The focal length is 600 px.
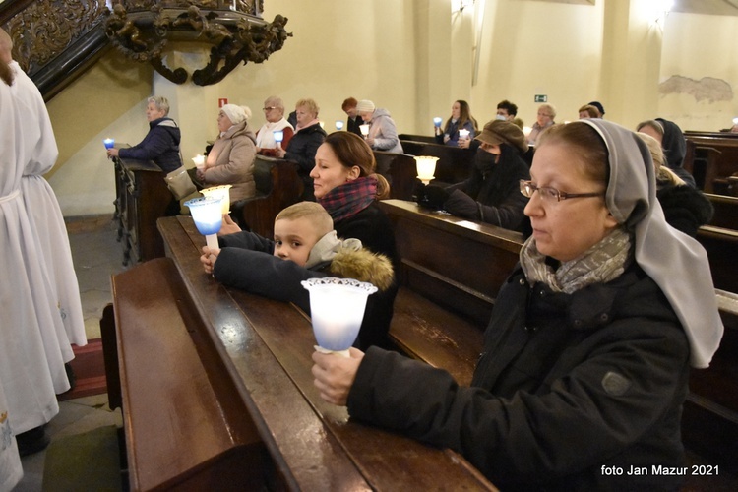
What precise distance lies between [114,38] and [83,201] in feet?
8.30

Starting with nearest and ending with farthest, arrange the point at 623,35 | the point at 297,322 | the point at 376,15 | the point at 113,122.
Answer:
the point at 297,322
the point at 113,122
the point at 376,15
the point at 623,35

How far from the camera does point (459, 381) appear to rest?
210cm

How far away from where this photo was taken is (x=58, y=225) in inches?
121

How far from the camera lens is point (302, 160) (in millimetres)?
5734

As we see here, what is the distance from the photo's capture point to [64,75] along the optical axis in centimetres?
691

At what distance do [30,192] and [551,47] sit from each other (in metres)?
11.0

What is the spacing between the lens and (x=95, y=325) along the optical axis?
13.9ft

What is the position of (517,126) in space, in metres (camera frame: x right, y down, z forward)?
(0.89, -0.72, 3.61)

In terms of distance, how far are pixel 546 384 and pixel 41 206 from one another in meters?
2.66

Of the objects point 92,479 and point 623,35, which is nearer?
point 92,479

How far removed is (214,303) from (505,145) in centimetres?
233

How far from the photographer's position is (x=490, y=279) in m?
2.62

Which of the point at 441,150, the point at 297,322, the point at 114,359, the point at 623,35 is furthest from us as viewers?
the point at 623,35

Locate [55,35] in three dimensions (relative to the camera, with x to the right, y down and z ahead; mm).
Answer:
(-3586, -2404, 6863)

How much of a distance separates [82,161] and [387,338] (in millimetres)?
7267

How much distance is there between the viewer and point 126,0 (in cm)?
710

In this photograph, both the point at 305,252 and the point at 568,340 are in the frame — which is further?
the point at 305,252

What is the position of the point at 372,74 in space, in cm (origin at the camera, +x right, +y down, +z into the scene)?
(6, -290, 1012)

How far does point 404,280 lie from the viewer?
3.27 meters

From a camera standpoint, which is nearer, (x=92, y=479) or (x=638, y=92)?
(x=92, y=479)

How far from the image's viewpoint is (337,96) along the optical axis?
32.7 ft

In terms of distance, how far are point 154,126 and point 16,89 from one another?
11.7 feet
